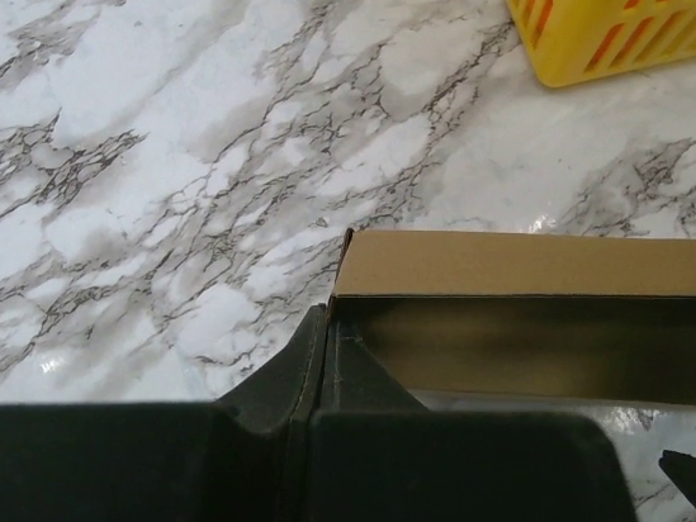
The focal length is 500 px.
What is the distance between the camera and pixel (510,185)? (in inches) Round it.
about 10 in
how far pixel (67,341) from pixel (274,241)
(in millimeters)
about 118 mm
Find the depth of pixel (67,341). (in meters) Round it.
about 0.26 m
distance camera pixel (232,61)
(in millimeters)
about 298 mm
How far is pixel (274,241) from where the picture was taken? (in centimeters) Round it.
about 26 cm
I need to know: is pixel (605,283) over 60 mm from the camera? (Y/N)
Y
